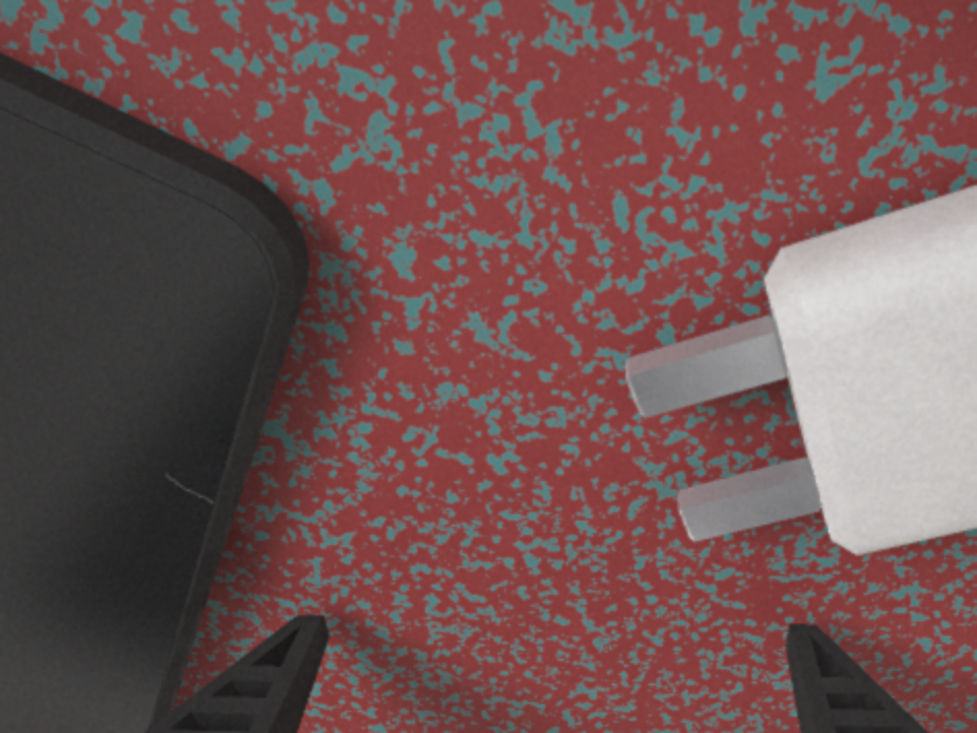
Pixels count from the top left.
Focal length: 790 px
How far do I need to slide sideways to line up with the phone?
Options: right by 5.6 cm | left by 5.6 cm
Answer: left by 5.6 cm
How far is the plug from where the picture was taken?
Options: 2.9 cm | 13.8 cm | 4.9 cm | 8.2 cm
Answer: 8.2 cm
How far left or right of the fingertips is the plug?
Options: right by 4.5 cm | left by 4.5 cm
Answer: right by 4.5 cm
